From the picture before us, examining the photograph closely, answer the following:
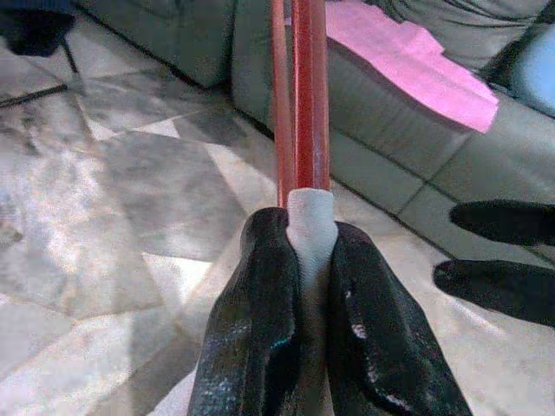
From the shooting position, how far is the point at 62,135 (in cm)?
98.4

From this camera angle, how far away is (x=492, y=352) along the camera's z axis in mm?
936

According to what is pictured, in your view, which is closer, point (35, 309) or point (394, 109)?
point (35, 309)

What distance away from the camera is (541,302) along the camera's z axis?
0.554 ft

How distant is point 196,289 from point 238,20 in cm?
79.5

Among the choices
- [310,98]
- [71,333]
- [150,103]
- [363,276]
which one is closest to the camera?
[363,276]

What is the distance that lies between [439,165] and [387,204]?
0.24 m

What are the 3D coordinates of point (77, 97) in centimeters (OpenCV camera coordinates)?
(-64.7, -34.7, 110.6)

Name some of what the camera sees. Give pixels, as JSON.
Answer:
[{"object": "hanger", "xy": [298, 96]}]

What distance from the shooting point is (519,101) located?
1.07 metres

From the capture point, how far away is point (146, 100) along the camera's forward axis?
119.6 centimetres

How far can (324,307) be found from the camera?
7.4 cm

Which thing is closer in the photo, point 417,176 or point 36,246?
point 36,246

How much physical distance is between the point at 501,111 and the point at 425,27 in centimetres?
44.5

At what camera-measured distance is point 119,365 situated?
2.189ft

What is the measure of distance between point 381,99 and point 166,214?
622 millimetres

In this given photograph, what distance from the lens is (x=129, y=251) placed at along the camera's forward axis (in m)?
0.82

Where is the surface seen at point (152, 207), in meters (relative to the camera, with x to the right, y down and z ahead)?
(-0.337, 0.003, 0.916)
